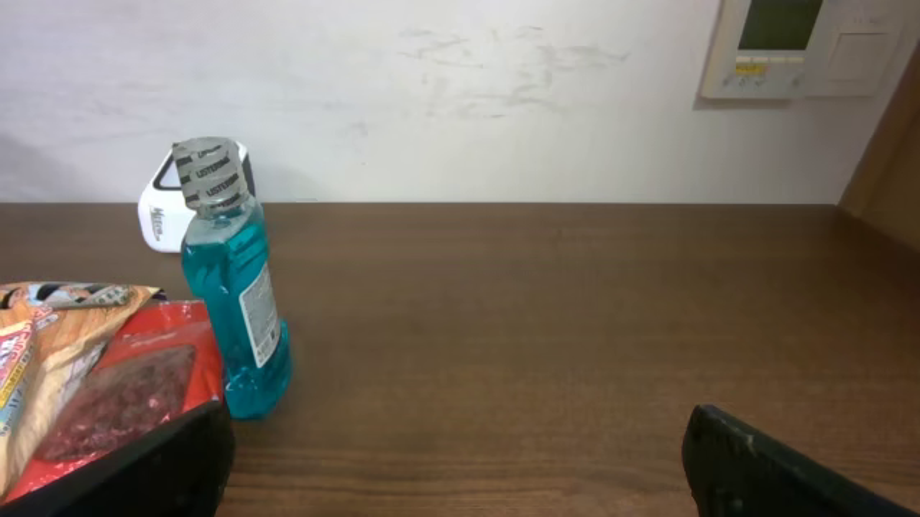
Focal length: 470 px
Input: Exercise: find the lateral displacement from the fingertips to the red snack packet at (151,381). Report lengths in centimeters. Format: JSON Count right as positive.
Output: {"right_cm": -18.9}
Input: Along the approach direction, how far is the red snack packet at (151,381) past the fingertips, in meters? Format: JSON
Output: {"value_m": 0.154}
